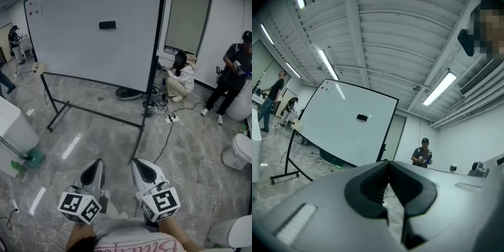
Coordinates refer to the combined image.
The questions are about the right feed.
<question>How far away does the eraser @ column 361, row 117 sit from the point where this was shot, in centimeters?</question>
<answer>75.7</answer>
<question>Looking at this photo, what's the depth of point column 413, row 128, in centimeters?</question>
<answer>261.4</answer>
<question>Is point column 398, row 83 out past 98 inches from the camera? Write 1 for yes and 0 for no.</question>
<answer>0</answer>
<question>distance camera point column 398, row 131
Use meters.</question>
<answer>2.742</answer>
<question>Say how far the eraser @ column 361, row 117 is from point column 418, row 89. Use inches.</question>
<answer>52.2</answer>
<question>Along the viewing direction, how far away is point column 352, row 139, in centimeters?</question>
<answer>73.4</answer>
